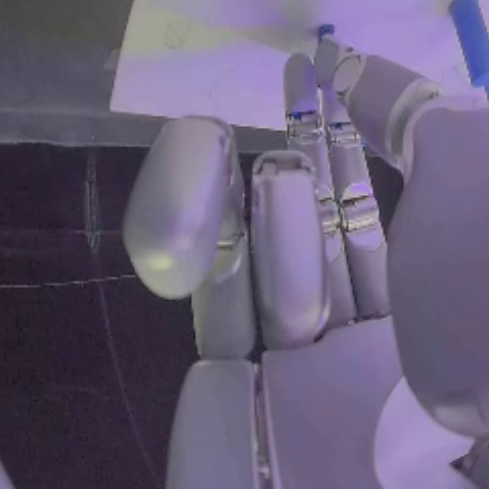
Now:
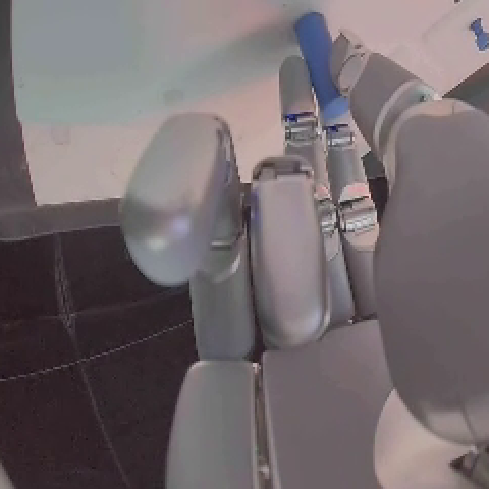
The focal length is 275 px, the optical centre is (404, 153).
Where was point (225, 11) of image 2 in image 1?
out of view
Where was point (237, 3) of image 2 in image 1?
out of view
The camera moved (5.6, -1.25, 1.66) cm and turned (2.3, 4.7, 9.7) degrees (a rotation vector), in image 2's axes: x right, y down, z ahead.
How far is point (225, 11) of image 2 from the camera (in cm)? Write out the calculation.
In image 1: out of view, so can't triangulate
Depth by eye ~ 10.3 cm
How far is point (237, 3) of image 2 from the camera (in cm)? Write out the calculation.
In image 1: out of view, so can't triangulate
Depth by eye ~ 10.3 cm
